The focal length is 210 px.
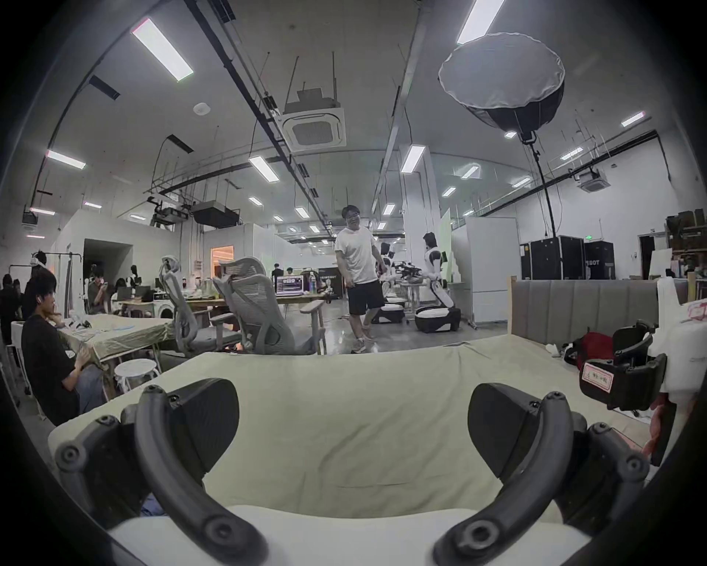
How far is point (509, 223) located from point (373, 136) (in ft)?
14.653

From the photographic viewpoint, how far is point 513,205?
6.330m

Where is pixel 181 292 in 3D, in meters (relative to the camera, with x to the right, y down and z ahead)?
(-1.310, 0.068, 1.243)

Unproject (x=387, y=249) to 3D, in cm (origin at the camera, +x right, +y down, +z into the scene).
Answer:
(65.7, -67.5, 407.7)

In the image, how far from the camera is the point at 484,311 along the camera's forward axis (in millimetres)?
2963

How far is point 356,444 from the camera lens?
1.389 ft

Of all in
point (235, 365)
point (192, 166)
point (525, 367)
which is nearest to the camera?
point (525, 367)

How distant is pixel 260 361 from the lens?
3.274 ft

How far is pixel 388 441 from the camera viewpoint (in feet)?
1.408

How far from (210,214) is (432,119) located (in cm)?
710.8

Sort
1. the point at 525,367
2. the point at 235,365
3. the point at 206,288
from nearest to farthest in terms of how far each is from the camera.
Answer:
the point at 525,367 < the point at 235,365 < the point at 206,288

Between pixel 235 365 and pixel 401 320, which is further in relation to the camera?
pixel 401 320

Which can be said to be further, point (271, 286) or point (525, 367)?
point (271, 286)

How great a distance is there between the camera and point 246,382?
2.470ft

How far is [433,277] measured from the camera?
2960 millimetres

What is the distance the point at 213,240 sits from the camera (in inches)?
260.33

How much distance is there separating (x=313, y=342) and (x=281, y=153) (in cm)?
406.1

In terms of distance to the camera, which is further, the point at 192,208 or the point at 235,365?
the point at 192,208

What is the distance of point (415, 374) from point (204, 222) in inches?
303.18

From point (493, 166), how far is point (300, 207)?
291.16 inches

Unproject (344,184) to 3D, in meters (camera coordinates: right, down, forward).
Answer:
(-0.369, -3.882, 7.583)

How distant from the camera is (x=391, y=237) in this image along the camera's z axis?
773.8cm

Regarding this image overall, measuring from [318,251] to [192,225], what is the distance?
16.322ft
